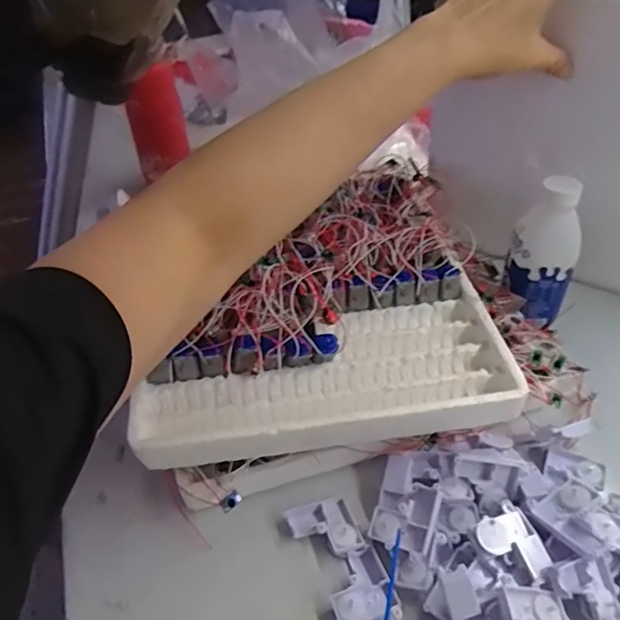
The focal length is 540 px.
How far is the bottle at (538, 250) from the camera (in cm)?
48.5
